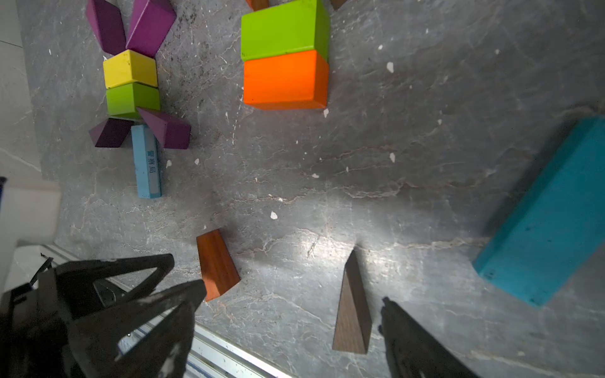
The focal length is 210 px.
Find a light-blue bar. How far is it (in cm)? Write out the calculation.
Position in the image: (147, 160)
Endpoints: (133, 162), (158, 160)
Span in the image = √((158 − 133)² + (162 − 160)²) = 25 px
Physical span ≈ 3.1 cm
Distance from the camera = focal length × physical span ÷ span in the image = 210 × 3.1 ÷ 25 = 26.0 cm
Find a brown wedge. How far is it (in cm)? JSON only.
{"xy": [352, 314], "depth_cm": 14.6}
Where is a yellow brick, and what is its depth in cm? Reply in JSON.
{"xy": [129, 67], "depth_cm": 23.0}
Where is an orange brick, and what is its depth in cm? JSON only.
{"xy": [284, 80], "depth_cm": 14.9}
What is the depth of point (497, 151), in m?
0.124
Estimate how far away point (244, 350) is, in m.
0.244
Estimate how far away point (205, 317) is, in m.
0.270
